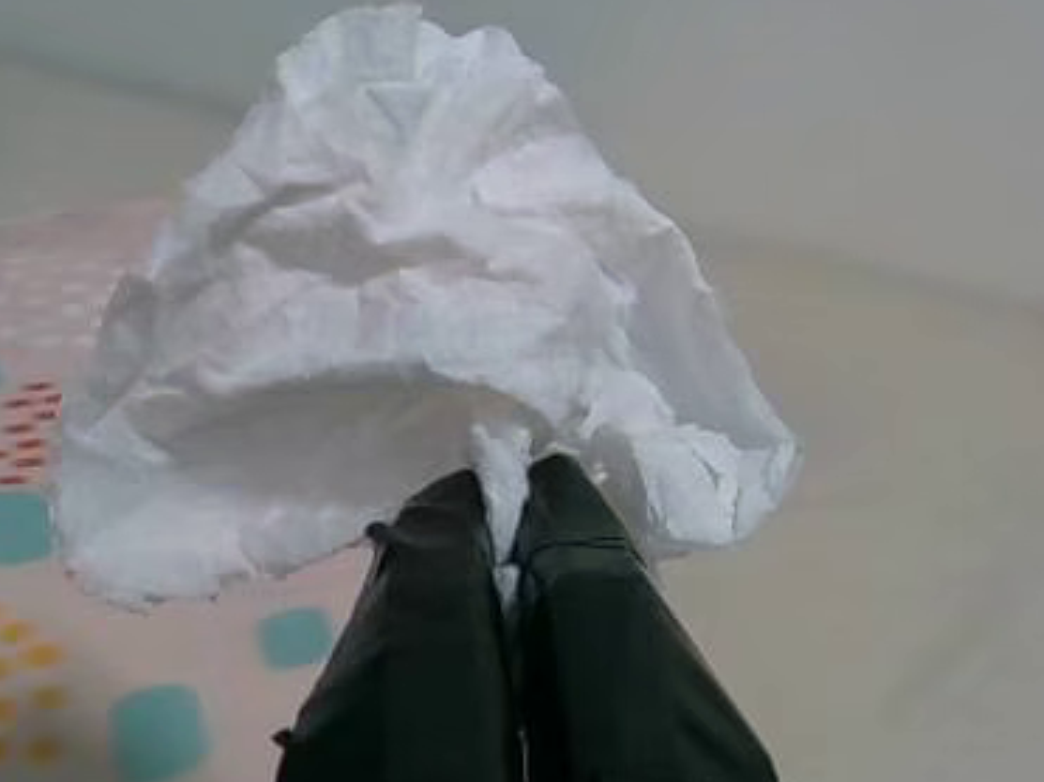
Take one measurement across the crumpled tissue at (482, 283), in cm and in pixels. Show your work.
Real size ≈ 7.0 cm
Endpoints: (103, 319), (700, 263)
Size in the image = √((700 − 103)² + (319 − 263)²) = 600 px
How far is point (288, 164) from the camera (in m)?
0.13
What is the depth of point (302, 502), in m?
0.12
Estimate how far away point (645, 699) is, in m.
0.07
